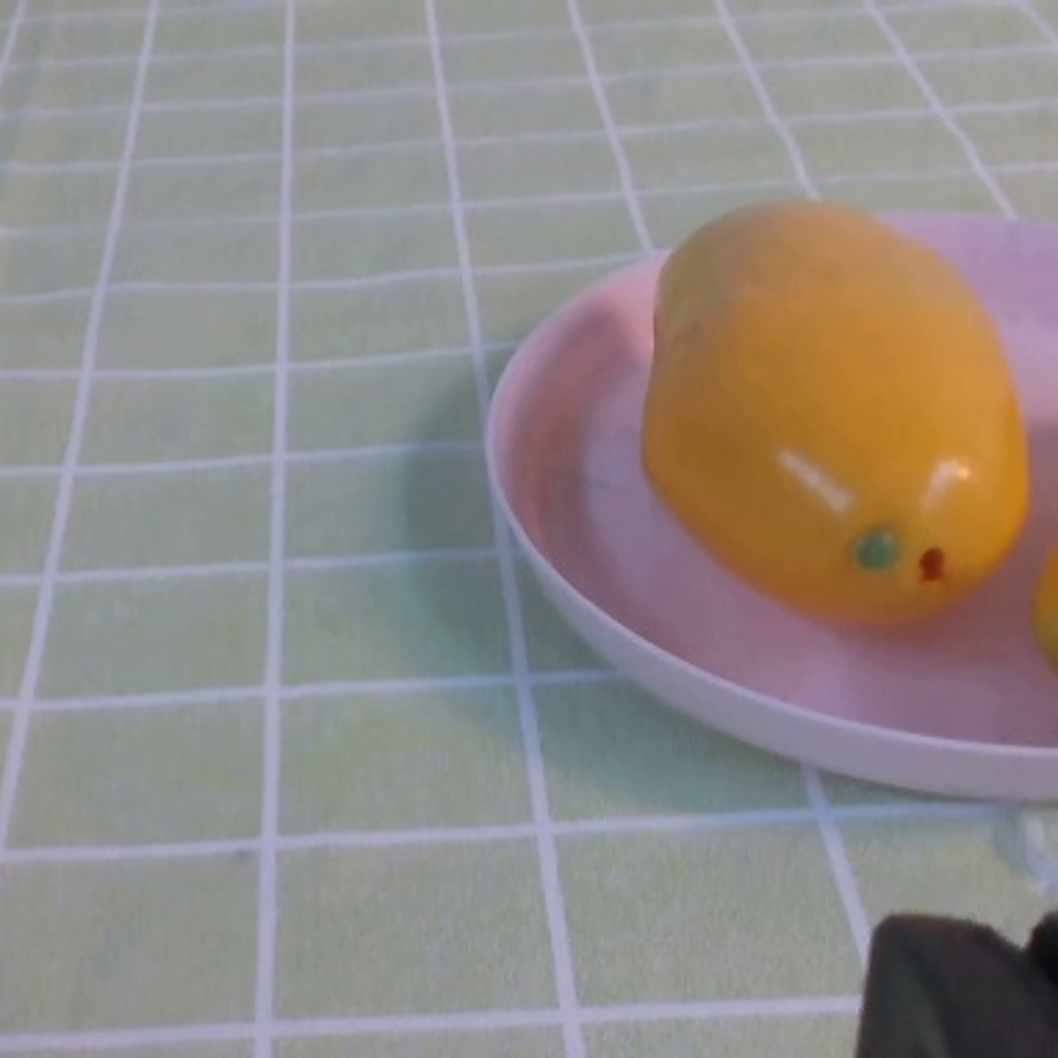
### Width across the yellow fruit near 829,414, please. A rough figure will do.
Approx. 7 centimeters

